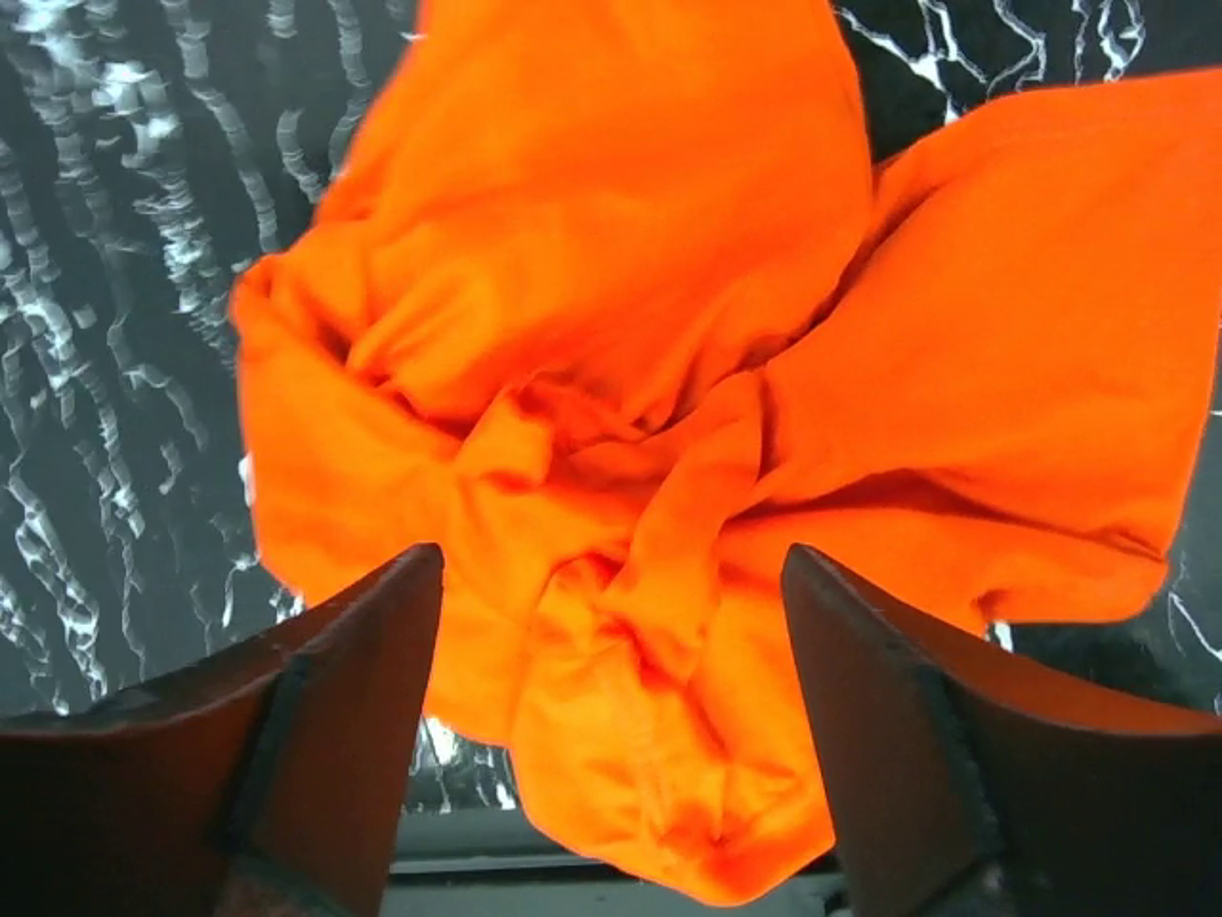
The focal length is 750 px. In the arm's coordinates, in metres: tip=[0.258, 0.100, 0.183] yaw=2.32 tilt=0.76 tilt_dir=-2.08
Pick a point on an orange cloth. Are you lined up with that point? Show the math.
Orange cloth: pixel (613, 333)
Spot straight below the gripper: (709, 471)
Error right in the picture ≈ -0.041 m
Error up in the picture ≈ 0.049 m
Picture right, in the arm's axes = (cos(yaw), sin(yaw)) = (cos(2.32), sin(2.32)) = (-0.681, 0.732)
Picture up, in the arm's axes = (-sin(yaw), cos(yaw)) = (-0.732, -0.681)
Move = error right × picture right + error up × picture up = -0.041 × (-0.681, 0.732) + 0.049 × (-0.732, -0.681) = (-0.008, -0.063) m
Goal = tip + move = (0.258, 0.100) + (-0.008, -0.063) = (0.250, 0.037) m
Length of the move = √((-0.008)² + (-0.063)²) = 0.064 m
Lined up (within 0.02 m)? 0.064 ≥ 0.02, so no
